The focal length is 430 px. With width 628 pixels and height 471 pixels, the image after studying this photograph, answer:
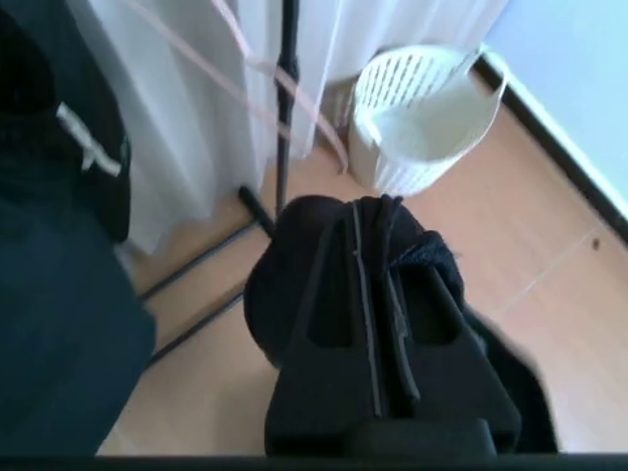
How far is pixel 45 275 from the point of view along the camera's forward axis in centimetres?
41.4

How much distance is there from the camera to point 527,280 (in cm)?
139.0

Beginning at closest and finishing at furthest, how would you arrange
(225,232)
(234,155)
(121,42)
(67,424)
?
(67,424)
(121,42)
(234,155)
(225,232)

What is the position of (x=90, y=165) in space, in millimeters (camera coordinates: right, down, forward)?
(-262, -82, 511)

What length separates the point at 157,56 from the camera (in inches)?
28.34

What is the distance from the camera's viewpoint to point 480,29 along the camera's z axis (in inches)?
55.14

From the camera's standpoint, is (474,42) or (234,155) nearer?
(234,155)

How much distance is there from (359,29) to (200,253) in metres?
0.78

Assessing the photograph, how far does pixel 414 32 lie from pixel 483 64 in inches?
20.54

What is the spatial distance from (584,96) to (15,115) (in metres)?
1.53

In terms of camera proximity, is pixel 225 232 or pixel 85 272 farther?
pixel 225 232

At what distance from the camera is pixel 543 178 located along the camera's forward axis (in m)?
1.52

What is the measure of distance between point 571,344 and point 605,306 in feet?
0.64

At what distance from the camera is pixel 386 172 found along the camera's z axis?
4.059 ft

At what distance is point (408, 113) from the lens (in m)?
1.50

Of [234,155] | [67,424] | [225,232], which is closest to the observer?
[67,424]

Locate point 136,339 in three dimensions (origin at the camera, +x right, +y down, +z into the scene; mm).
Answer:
(-239, 141, 584)

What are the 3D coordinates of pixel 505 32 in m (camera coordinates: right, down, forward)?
(0.665, -0.706, 1.435)

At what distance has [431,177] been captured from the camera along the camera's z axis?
1.25 m

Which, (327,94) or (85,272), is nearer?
(85,272)

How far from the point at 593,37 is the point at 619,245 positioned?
0.72 metres

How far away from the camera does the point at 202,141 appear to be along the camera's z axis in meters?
1.07

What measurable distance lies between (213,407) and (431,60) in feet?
3.96
